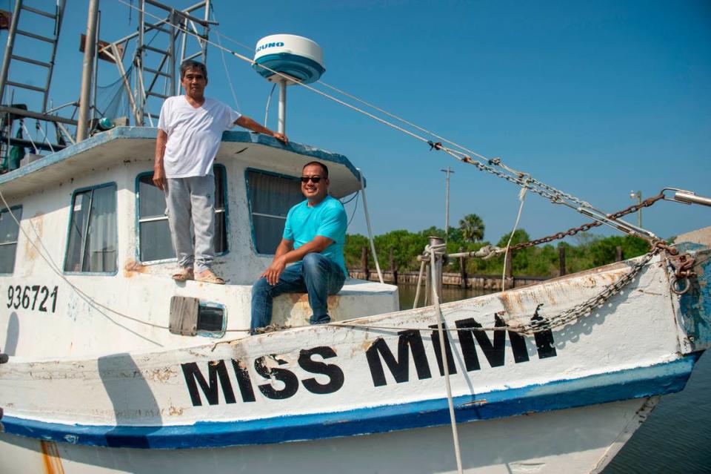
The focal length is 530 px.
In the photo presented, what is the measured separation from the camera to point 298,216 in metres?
3.80

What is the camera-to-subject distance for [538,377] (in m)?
2.88

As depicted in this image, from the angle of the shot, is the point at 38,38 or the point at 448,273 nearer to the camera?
the point at 38,38

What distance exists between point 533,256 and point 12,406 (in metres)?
27.2

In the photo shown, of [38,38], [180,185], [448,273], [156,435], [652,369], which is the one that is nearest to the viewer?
[652,369]

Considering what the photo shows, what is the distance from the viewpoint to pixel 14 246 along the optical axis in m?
5.88

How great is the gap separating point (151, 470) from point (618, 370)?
3.01 metres

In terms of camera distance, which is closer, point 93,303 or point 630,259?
point 630,259

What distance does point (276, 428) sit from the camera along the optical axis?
312 centimetres

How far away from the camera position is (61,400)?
3.86 m

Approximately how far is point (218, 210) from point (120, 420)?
173 cm

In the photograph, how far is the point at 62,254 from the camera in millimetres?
5020

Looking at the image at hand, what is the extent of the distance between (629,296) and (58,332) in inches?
180

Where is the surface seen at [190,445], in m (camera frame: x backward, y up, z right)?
(-3.31, -1.31, -1.03)

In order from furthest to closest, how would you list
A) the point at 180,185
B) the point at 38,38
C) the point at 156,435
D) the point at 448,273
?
the point at 448,273
the point at 38,38
the point at 180,185
the point at 156,435

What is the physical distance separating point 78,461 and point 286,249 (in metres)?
2.21

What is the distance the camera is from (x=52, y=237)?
205 inches

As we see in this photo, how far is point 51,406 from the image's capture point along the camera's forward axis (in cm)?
393

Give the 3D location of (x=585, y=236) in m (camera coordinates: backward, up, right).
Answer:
(-26.23, 0.04, 11.42)

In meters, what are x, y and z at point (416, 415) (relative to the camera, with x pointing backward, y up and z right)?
(-2.94, -0.99, 0.34)

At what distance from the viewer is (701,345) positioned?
275 centimetres

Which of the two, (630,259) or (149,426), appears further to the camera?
(149,426)

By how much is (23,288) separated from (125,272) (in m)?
1.93
